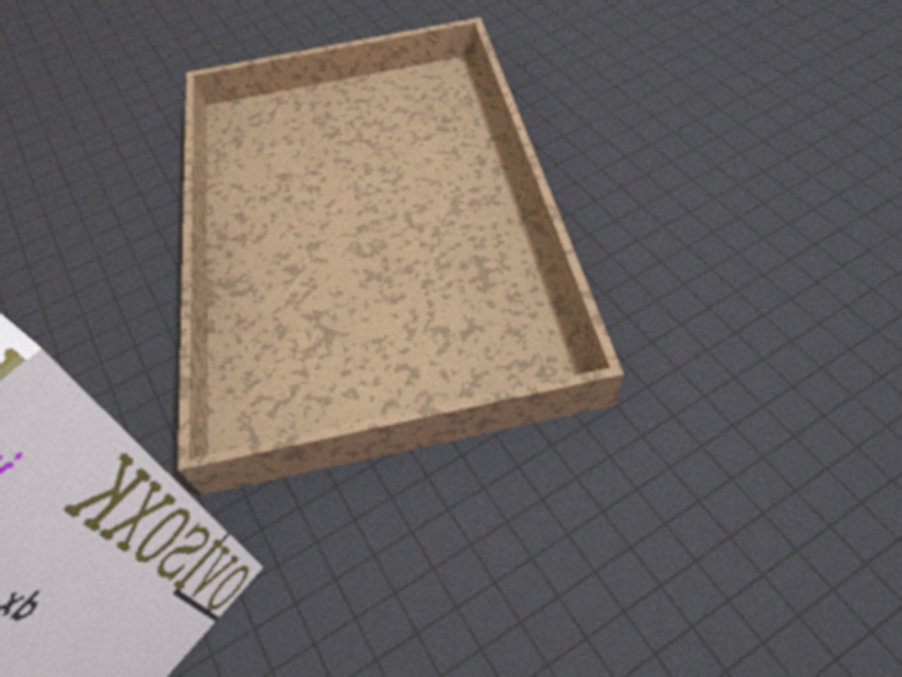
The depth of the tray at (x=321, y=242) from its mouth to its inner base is 0.6 inches.
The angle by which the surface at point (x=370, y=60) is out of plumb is 0 deg.
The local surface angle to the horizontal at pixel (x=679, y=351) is 0 deg.
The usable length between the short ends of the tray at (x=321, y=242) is 7.0 inches.
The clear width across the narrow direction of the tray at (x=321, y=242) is 4.8 inches.
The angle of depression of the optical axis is 56 deg.
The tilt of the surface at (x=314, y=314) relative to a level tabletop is 0 deg.
